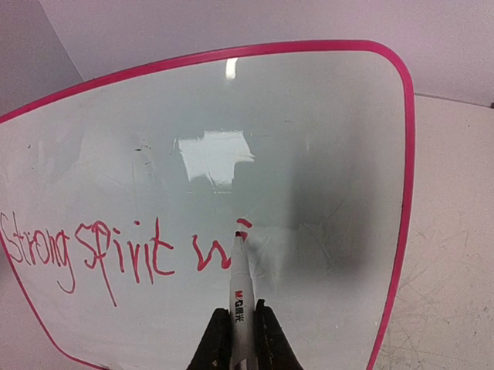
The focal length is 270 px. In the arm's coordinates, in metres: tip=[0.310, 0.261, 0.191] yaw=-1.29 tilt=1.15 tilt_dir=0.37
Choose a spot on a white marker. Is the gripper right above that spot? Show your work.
White marker: pixel (244, 358)
Spot straight below the gripper: (282, 347)
Gap right in the picture ≈ 0.004 m
Gap up in the picture ≈ -0.017 m
Picture right, in the arm's axes = (cos(yaw), sin(yaw)) = (cos(-1.29), sin(-1.29)) = (0.277, -0.961)
Picture up, in the arm's axes = (-sin(yaw), cos(yaw)) = (0.961, 0.277)
Move = gap right × picture right + gap up × picture up = 0.004 × (0.277, -0.961) + (-0.017) × (0.961, 0.277) = (-0.015, -0.009) m
Target = tip + move = (0.310, 0.261) + (-0.015, -0.009) = (0.295, 0.252) m
Distance to move = √((-0.015)² + (-0.009)²) = 0.017 m
Lined up (within 0.02 m)? 0.017 < 0.02, so yes
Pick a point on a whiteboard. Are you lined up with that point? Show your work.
Whiteboard: pixel (134, 171)
Spot straight below the gripper: (282, 347)
Gap right in the picture ≈ -0.067 m
Gap up in the picture ≈ 0.085 m
Picture right, in the arm's axes = (cos(yaw), sin(yaw)) = (cos(-1.29), sin(-1.29)) = (0.277, -0.961)
Picture up, in the arm's axes = (-sin(yaw), cos(yaw)) = (0.961, 0.277)
Move = gap right × picture right + gap up × picture up = -0.067 × (0.277, -0.961) + 0.085 × (0.961, 0.277) = (0.063, 0.088) m
Target = tip + move = (0.310, 0.261) + (0.063, 0.088) = (0.373, 0.349) m
Distance to move = √(0.063² + 0.088²) = 0.108 m
Lined up (within 0.02 m)? 0.108 ≥ 0.02, so no
